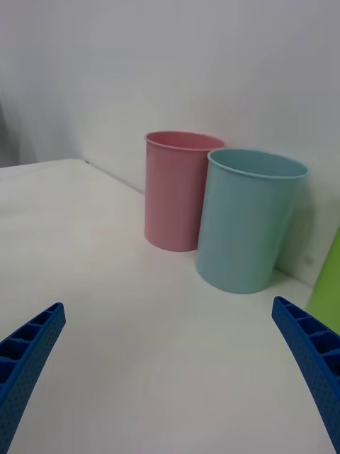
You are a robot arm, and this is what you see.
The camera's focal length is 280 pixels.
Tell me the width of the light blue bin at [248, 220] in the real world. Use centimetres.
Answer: ~14.3 centimetres.
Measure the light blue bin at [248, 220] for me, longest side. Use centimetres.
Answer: ~26.5 centimetres.
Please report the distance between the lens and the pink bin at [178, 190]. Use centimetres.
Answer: ~52.9 centimetres.
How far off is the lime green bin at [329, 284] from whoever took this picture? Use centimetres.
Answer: ~36.4 centimetres.
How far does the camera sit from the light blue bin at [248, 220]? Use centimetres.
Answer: ~42.8 centimetres.
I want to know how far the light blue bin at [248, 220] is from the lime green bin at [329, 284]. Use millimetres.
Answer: ~139 millimetres.
